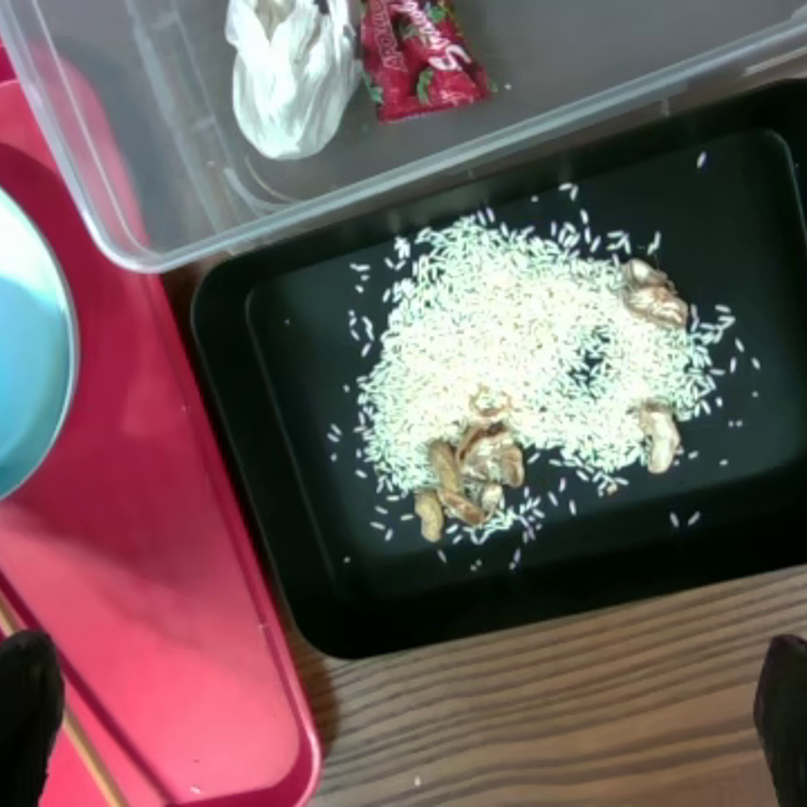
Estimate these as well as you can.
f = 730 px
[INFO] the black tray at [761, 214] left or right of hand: Right.
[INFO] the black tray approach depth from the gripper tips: 0.24 meters.
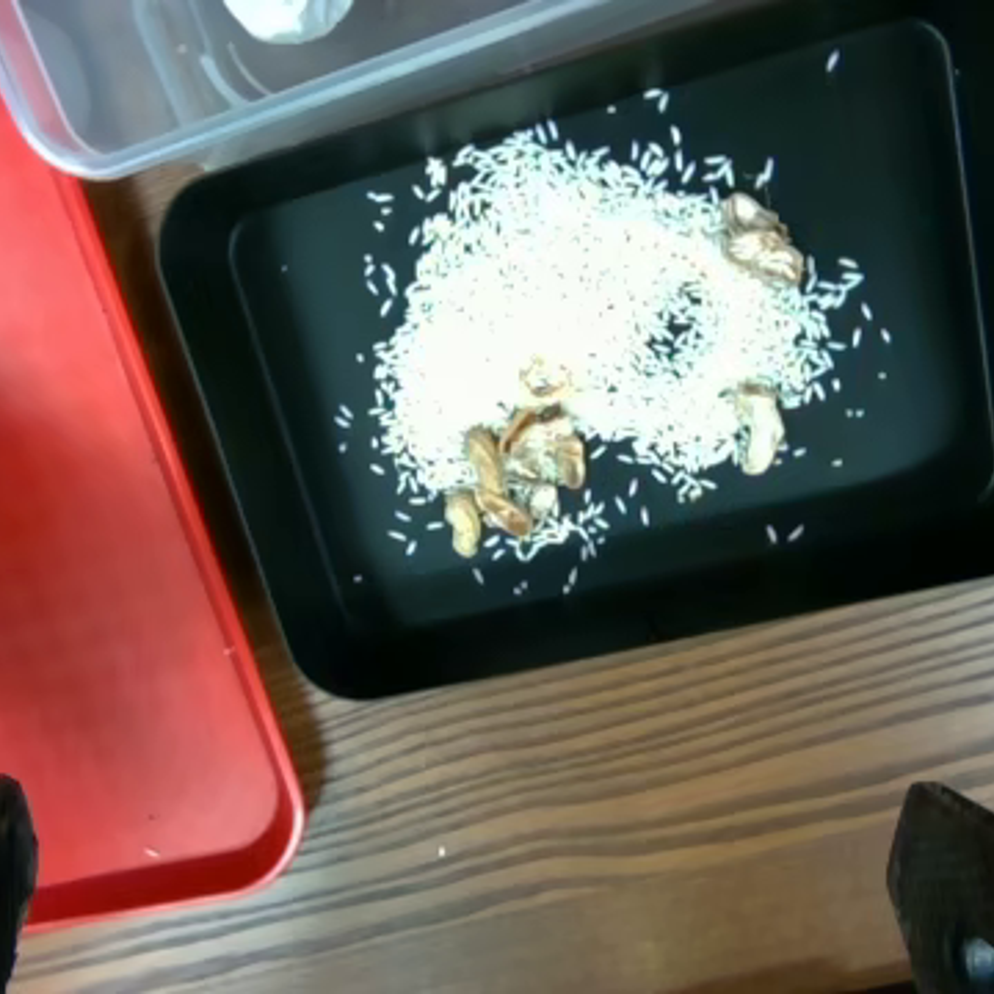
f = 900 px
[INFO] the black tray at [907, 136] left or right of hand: Right.
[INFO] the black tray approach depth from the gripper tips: 0.24 meters.
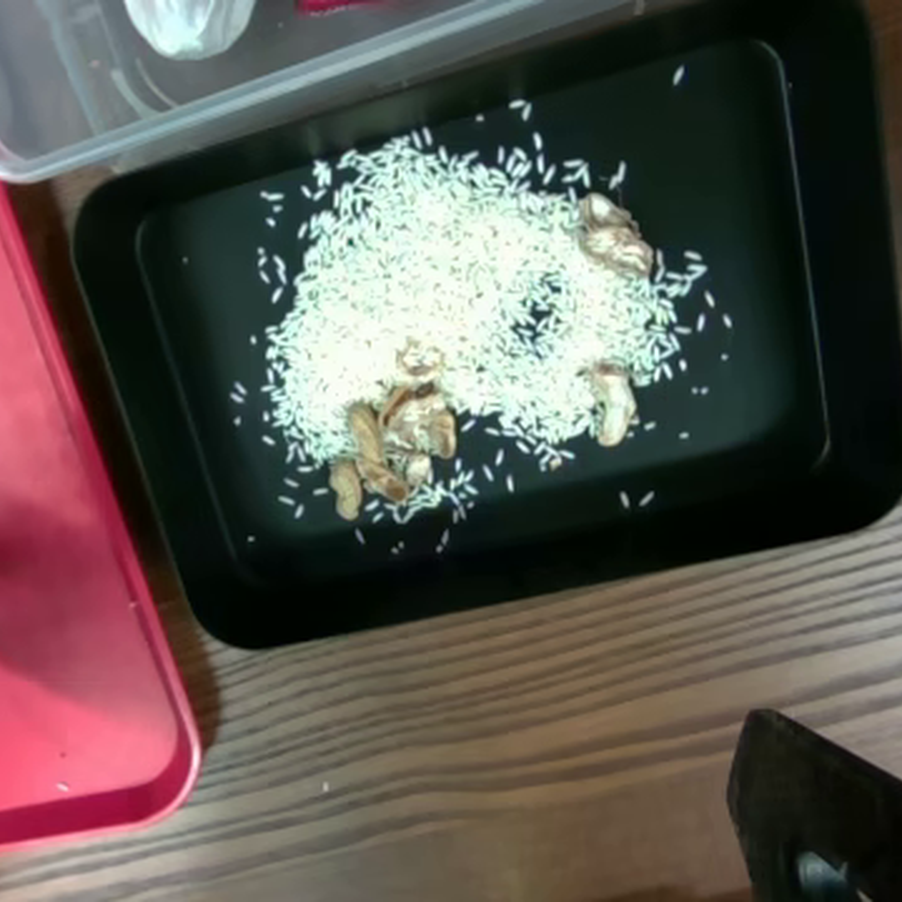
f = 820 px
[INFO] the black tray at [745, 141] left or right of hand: Right.
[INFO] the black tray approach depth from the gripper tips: 0.24 meters.
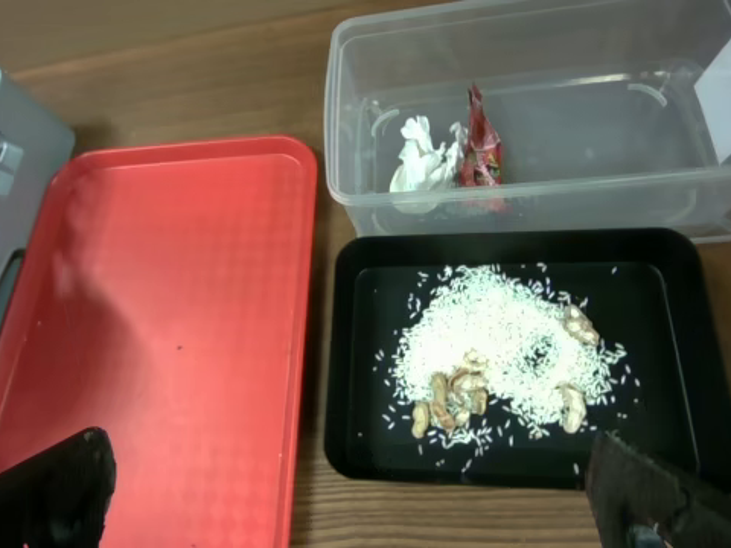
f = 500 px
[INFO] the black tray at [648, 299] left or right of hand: Right.
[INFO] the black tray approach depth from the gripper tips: 0.27 meters.
